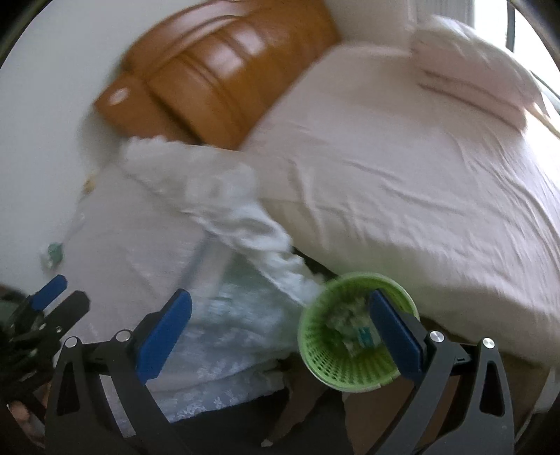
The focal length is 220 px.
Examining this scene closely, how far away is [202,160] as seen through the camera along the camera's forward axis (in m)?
0.28

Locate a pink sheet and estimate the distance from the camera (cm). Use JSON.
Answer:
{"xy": [402, 192], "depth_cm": 51.8}

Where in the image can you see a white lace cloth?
[140,227]

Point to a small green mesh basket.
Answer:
(325, 353)

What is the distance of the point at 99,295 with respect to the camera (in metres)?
0.27

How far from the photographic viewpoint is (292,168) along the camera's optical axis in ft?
2.14

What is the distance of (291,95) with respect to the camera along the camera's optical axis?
0.84 m

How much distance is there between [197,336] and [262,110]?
2.749ft

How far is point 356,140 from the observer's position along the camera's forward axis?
634 mm

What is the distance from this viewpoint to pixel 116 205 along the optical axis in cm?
36.3

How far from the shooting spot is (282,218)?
61.2 cm

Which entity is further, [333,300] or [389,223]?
[333,300]

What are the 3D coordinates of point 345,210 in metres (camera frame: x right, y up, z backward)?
(0.173, 0.054, -0.548)

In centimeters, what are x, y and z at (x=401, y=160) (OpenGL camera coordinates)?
(37.6, 21.6, -56.0)

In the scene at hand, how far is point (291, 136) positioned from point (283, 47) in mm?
503

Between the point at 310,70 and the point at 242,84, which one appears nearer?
the point at 242,84

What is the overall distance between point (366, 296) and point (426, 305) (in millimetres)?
190

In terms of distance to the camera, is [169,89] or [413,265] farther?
[169,89]

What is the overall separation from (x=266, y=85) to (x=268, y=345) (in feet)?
3.07

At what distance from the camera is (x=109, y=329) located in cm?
23.5
